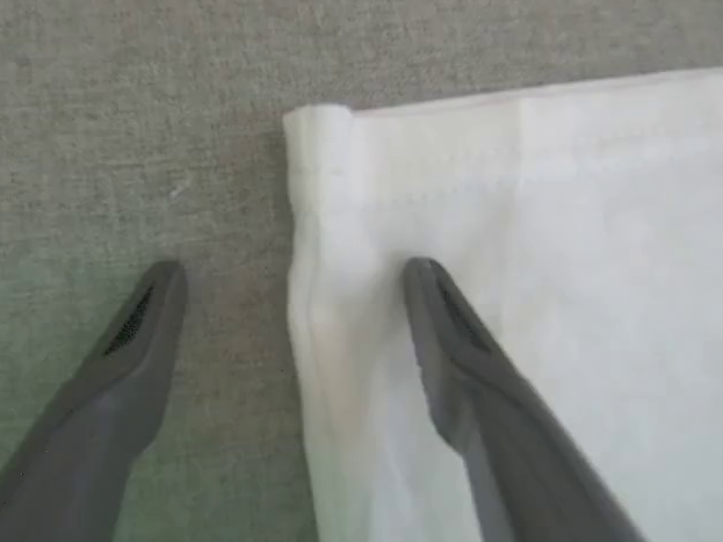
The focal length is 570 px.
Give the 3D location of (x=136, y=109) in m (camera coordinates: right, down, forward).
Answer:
(-0.041, -0.029, 0.098)

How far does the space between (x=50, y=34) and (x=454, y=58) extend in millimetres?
76

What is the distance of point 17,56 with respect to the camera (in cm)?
9.1

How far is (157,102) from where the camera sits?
3.89 inches

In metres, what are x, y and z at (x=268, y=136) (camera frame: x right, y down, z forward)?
(-0.017, -0.025, 0.104)

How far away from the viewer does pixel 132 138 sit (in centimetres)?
9.8

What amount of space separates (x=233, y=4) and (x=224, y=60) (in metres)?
0.011

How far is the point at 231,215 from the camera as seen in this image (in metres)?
0.102

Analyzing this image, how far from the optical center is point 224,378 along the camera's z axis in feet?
0.321

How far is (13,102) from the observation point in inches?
3.59

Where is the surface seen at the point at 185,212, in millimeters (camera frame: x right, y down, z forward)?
(-32, -10, 100)

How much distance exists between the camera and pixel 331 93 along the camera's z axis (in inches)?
4.25

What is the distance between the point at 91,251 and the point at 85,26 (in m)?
0.041

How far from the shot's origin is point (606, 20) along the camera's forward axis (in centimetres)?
12.3

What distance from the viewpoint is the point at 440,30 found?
114 millimetres

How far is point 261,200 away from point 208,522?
0.058 metres
